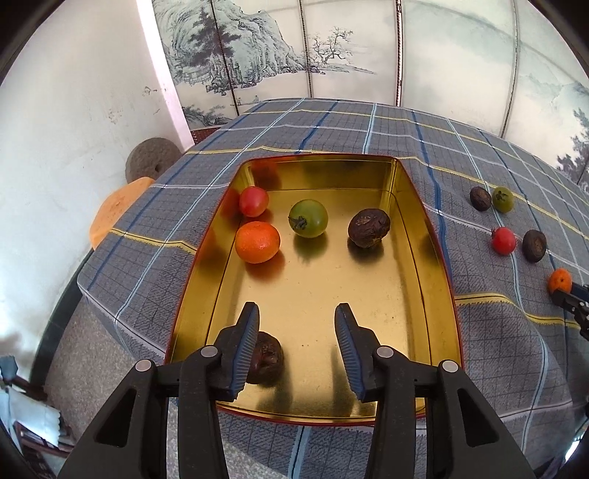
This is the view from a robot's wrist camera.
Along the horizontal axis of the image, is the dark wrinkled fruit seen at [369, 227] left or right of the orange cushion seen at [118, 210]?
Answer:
right
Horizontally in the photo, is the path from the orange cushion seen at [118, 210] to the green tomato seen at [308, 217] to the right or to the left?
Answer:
right
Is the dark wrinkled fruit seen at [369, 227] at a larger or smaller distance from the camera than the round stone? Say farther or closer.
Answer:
closer
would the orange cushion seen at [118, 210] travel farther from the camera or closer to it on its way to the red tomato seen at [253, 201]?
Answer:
closer
